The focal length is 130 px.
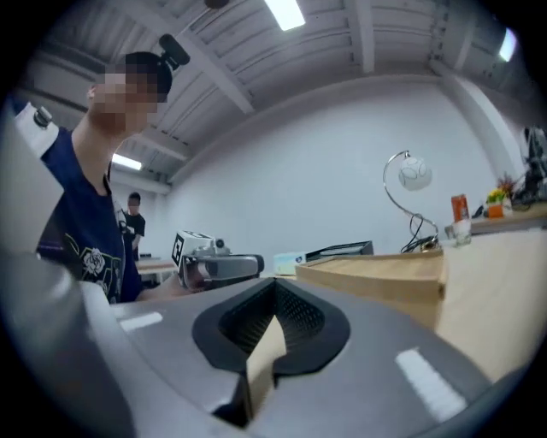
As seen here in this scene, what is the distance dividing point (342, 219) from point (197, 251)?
1067 millimetres

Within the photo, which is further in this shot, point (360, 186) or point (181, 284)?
point (360, 186)

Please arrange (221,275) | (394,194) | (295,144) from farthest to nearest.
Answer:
(295,144)
(394,194)
(221,275)

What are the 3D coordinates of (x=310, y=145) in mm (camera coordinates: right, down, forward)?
(373, -740, 1205)

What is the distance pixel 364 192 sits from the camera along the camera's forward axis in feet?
3.119

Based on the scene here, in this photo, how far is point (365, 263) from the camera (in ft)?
0.683

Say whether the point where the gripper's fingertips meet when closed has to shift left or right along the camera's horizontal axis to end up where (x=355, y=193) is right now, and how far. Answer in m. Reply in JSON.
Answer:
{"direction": "right", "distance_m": 0.697}

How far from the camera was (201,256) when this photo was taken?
19.7 cm

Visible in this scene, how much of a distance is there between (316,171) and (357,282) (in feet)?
3.854

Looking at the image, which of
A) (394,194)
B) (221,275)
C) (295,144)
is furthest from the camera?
(295,144)

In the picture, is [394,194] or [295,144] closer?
[394,194]

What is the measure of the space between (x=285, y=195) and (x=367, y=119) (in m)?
1.228

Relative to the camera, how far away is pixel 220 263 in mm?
169

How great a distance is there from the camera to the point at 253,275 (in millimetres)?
165

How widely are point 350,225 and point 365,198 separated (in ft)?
0.866

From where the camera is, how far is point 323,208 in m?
1.083

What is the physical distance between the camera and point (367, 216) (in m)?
0.918

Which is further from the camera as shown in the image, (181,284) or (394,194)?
(394,194)

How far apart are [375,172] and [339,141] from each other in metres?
0.456

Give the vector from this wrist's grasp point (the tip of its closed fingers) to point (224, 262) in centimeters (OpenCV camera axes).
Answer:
(-6.3, 1.0, 6.2)

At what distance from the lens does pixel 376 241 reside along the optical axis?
2.824ft

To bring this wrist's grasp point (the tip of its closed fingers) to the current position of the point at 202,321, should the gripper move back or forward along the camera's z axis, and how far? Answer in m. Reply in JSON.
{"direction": "back", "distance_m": 0.066}

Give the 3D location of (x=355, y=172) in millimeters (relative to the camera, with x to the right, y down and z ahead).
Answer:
(710, -392, 998)

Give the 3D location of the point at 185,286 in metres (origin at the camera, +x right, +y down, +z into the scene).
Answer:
(-0.144, 0.113, 0.171)

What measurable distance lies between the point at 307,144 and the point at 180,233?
1.384m

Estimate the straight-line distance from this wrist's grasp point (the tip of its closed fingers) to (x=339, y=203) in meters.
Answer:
1.096

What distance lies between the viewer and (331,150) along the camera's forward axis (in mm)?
1109
